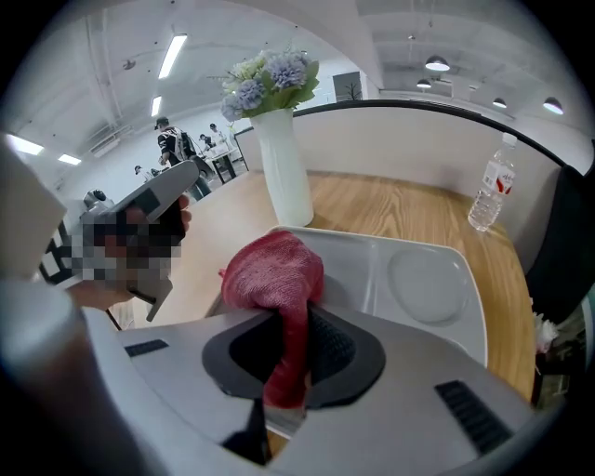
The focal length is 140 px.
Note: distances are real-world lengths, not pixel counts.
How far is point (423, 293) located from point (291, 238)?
131 mm

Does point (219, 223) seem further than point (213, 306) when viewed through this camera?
Yes

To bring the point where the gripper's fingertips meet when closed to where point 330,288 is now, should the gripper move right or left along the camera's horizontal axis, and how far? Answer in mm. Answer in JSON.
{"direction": "right", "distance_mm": 37}

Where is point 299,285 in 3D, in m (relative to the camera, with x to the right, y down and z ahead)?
(0.001, 0.037, 0.096)

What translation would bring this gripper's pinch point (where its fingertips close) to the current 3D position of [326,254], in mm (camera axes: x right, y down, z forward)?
(38, -30, 49)

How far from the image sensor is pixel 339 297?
11.8cm

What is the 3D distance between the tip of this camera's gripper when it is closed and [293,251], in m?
0.039

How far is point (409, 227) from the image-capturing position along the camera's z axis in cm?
25.6

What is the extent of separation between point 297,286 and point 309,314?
0.071ft

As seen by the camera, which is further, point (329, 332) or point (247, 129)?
point (247, 129)

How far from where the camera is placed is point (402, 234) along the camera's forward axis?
0.811ft

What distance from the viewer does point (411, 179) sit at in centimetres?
37.8

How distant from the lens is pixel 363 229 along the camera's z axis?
0.281m

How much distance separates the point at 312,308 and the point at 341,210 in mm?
291

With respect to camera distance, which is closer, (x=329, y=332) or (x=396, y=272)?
(x=329, y=332)

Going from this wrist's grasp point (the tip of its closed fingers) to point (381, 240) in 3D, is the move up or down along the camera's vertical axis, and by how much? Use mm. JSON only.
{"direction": "up", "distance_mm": 45}

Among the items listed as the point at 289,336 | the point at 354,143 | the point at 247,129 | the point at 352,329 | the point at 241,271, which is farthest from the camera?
the point at 247,129

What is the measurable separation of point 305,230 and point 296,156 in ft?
0.462

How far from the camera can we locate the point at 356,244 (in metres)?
0.154

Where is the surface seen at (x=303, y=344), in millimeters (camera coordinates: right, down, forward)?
(3, 79, 85)

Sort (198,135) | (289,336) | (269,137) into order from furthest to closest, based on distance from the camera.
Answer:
(198,135) → (269,137) → (289,336)

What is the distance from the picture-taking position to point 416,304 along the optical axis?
0.092 m

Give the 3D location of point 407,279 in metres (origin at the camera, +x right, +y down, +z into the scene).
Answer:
(0.103, 0.043, 0.110)

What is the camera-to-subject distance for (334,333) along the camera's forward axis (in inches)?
2.62

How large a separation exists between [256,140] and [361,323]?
815 mm

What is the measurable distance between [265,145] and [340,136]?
347 millimetres

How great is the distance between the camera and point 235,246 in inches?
12.65
